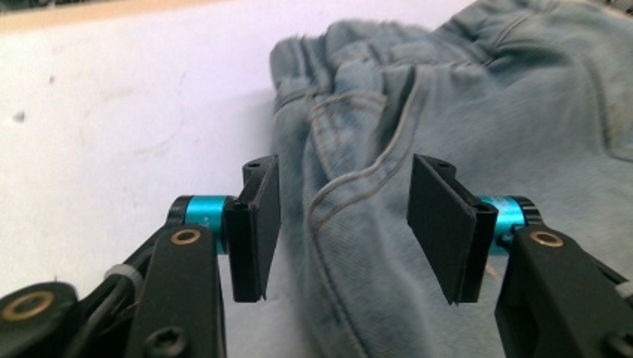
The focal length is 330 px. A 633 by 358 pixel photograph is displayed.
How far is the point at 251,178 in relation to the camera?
89 millimetres

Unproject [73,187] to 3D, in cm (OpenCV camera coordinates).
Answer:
(-10.7, 0.4, 14.2)

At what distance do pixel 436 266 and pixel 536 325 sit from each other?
0.094 ft

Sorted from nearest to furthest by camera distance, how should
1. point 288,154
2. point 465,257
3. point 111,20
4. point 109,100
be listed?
point 465,257 → point 288,154 → point 109,100 → point 111,20

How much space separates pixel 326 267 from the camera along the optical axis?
101mm

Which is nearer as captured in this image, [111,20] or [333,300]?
[333,300]

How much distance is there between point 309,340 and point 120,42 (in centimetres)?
22.4

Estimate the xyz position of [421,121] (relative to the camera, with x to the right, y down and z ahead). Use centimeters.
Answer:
(4.7, -2.6, 14.4)

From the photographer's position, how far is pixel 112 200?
14.0 cm

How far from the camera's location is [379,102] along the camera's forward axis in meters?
0.137

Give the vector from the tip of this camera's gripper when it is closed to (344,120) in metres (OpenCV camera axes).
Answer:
(0.001, -0.030, 0.013)

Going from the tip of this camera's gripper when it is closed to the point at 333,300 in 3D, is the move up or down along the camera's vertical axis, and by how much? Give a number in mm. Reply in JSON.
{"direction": "down", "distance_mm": 28}

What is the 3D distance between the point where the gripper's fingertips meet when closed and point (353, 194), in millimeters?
12

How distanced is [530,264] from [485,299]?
5.9cm

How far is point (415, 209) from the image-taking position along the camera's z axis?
0.100 metres

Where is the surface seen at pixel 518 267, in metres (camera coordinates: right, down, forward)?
(0.041, 0.018, 0.066)

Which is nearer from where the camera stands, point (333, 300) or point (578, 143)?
point (333, 300)

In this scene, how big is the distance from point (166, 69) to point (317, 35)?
0.116 meters

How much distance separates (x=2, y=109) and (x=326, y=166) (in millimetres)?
178

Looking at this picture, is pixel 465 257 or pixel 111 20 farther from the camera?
pixel 111 20

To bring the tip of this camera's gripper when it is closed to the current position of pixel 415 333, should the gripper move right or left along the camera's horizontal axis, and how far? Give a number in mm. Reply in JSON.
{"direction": "right", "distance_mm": 18}

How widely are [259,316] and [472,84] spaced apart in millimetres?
146

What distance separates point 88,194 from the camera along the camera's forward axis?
0.140 m

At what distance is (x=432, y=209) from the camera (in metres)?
0.091

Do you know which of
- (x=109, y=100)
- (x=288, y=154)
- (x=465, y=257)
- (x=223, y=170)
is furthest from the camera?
(x=109, y=100)

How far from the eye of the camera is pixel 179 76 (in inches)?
7.88

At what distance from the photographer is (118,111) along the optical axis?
175mm
